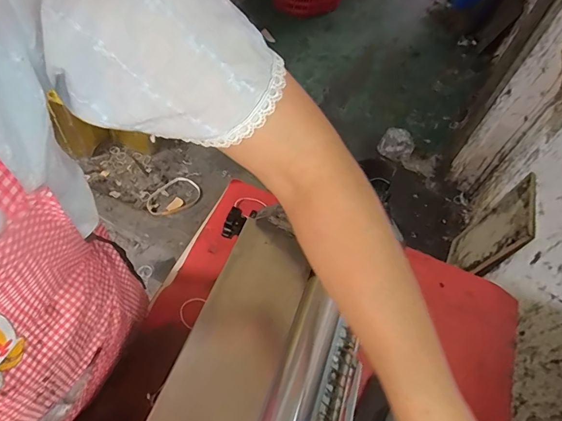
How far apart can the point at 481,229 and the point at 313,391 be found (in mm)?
1361

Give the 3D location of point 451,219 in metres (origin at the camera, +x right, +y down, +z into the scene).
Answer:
(0.760, 0.040, 1.754)

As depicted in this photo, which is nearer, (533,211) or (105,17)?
(105,17)

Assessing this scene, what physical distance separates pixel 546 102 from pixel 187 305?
1.542 metres

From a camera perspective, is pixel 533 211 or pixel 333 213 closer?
pixel 333 213

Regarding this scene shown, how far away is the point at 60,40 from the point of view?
17.8cm

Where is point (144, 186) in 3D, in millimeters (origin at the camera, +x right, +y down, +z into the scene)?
(-619, -109, 1674)

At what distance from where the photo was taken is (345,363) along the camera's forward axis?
442mm

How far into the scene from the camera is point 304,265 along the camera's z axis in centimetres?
49.8

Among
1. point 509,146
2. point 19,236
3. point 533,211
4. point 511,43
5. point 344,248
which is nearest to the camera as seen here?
point 19,236

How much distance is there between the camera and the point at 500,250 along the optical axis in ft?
4.289

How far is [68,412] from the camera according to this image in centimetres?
41.9

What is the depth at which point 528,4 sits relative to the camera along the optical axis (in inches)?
88.51

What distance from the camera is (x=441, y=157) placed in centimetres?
202.0

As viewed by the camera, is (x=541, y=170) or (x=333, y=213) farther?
(x=541, y=170)

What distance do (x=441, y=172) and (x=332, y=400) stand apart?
1781 millimetres

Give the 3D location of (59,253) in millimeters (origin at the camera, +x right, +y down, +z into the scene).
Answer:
(-174, 33, 286)

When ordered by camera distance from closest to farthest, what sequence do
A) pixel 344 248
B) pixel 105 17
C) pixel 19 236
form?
pixel 105 17, pixel 19 236, pixel 344 248

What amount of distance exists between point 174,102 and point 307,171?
0.102 metres

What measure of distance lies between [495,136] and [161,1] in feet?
5.895

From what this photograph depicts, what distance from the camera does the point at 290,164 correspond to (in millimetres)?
267

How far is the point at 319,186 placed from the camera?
0.271 metres

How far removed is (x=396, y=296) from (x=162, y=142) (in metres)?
1.747
